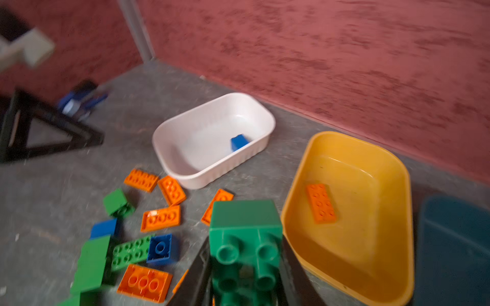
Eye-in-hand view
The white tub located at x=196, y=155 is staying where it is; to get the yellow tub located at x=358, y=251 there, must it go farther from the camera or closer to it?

Farther.

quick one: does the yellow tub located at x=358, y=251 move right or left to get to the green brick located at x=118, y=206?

Left.

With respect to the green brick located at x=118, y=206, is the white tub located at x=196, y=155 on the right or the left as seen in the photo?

Right.

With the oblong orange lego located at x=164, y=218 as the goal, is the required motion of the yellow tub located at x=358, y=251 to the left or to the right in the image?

Left.

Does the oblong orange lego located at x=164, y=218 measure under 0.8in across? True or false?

False.

